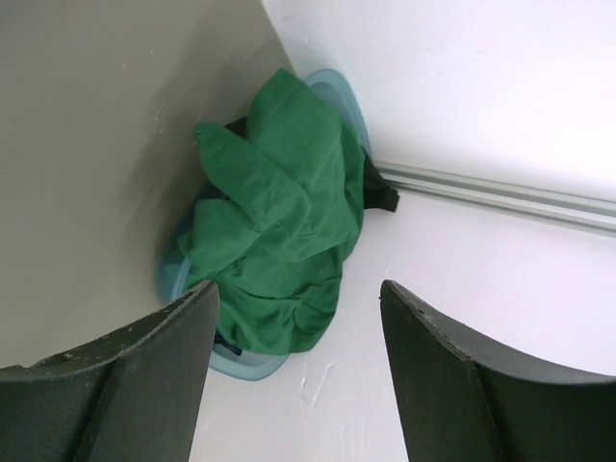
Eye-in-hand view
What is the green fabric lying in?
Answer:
A light blue tub
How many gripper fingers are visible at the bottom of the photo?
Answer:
Two
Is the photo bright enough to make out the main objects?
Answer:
Yes, it's bright enough
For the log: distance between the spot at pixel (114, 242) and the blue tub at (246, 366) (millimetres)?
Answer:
206mm.
